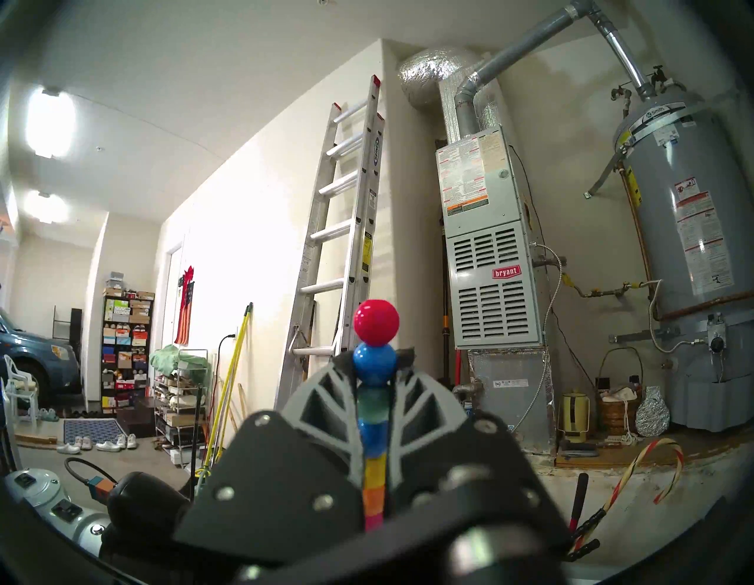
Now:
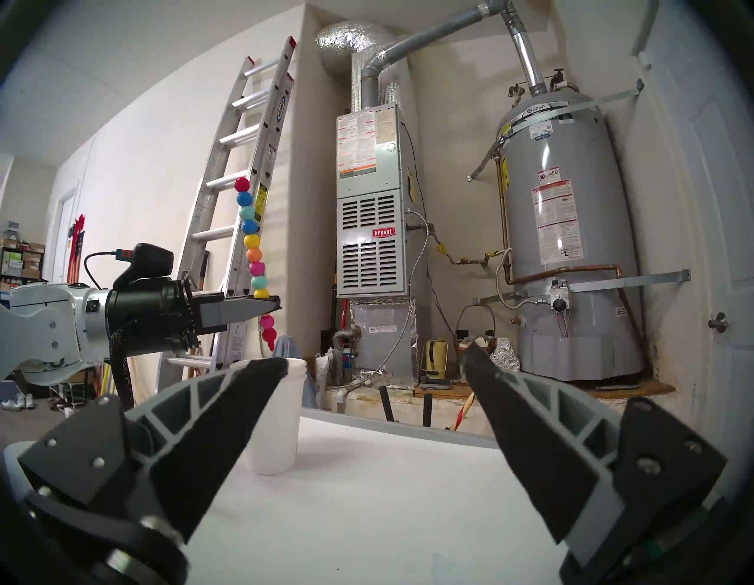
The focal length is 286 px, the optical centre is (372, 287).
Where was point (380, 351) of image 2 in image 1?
[509, 410]
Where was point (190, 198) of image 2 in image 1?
[296, 253]
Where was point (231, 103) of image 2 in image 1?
[325, 152]
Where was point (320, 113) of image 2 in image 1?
[413, 150]
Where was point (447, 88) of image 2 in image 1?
[543, 101]
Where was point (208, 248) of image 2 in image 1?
[315, 299]
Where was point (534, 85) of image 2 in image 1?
[640, 86]
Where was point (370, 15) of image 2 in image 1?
[448, 39]
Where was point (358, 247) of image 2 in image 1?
[477, 291]
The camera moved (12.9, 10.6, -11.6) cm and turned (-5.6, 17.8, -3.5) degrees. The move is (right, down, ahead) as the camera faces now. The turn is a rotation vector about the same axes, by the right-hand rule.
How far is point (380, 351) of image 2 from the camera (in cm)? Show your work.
Match in image 1: (509, 410)
Lens distortion: too large to triangulate
Depth by eye ≈ 150.1 cm
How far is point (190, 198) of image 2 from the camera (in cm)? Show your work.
Match in image 1: (296, 253)
Lens distortion: too large to triangulate
Depth by eye ≈ 182.2 cm
